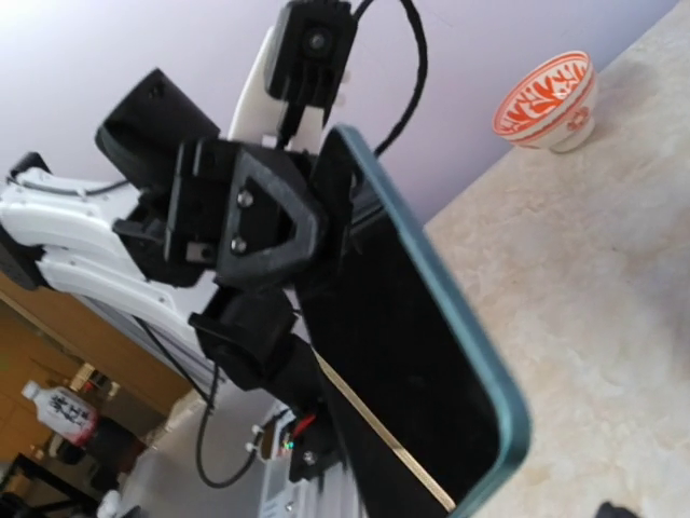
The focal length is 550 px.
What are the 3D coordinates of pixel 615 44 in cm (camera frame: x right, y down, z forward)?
(32.2, -25.0, 57.8)

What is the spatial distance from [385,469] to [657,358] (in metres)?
0.215

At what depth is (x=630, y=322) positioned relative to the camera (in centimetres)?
31.6

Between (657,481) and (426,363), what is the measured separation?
18.8cm

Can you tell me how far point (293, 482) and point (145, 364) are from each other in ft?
4.273

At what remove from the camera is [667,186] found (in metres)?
0.362

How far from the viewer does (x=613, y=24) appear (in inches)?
22.35

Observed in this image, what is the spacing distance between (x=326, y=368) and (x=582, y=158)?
1.260 ft

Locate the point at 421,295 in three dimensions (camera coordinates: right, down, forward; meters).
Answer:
(0.021, 0.009, 0.140)

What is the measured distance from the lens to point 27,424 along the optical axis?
636.7 cm

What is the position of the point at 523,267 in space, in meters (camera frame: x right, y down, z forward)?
(0.152, 0.006, 0.442)

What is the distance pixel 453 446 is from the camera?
0.120 m

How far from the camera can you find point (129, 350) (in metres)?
1.632

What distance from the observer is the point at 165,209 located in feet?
1.157

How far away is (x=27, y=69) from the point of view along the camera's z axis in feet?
2.018

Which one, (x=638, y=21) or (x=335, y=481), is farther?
(x=638, y=21)

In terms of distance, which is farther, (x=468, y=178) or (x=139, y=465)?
(x=139, y=465)

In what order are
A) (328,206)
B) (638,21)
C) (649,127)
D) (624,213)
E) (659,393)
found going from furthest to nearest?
1. (638,21)
2. (649,127)
3. (624,213)
4. (659,393)
5. (328,206)

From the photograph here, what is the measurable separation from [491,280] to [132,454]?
744 mm

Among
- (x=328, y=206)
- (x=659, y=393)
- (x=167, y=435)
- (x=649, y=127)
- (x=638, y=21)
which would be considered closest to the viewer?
(x=328, y=206)

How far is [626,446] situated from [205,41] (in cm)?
57.2

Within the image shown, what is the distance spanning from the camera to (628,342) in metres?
0.307

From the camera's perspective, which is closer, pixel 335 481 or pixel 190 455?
pixel 335 481
